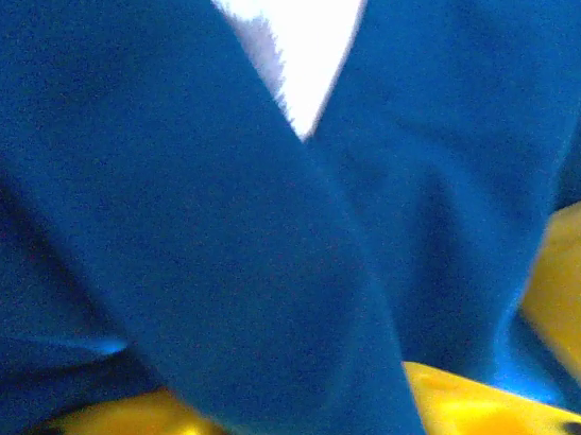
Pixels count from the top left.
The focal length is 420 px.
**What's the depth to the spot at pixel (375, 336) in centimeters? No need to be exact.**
7 centimeters

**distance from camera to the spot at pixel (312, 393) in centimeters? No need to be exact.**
6 centimeters

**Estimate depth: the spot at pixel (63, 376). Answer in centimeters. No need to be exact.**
7 centimeters

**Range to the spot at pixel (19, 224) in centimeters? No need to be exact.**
7 centimeters

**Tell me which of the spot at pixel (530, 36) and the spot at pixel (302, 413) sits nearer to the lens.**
The spot at pixel (302, 413)

